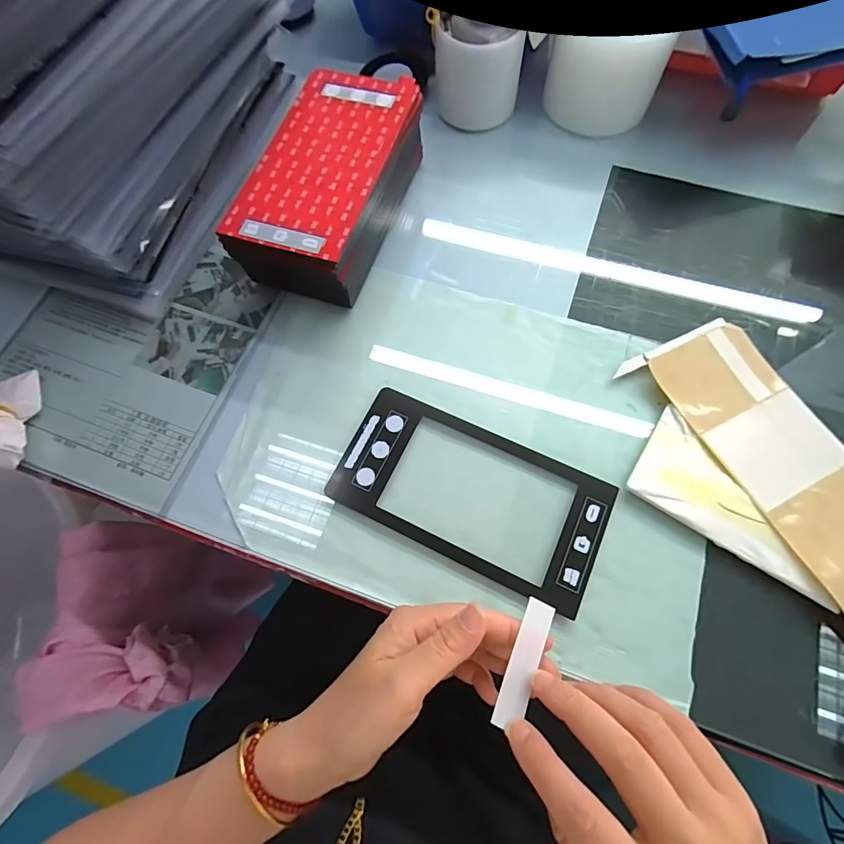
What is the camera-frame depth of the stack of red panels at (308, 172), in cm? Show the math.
Edges: (379, 78), (277, 289)
Actual span across the view ≈ 21.1 cm
Span in the image = sqrt((379 - 277)^2 + (289 - 78)^2) = 234 px
Focal length ≈ 440 px
Distance from the camera = focal length * actual span / span in the image = 440 * 21.1 / 234 = 39.7 cm
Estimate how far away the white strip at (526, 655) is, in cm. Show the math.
Edges: (542, 601), (503, 730)
Actual span across the view ≈ 7.2 cm
Span in the image = sqrt((542 - 503)^2 + (730 - 601)^2) = 135 px
Distance from the camera = focal length * actual span / span in the image = 440 * 7.2 / 135 = 23.5 cm
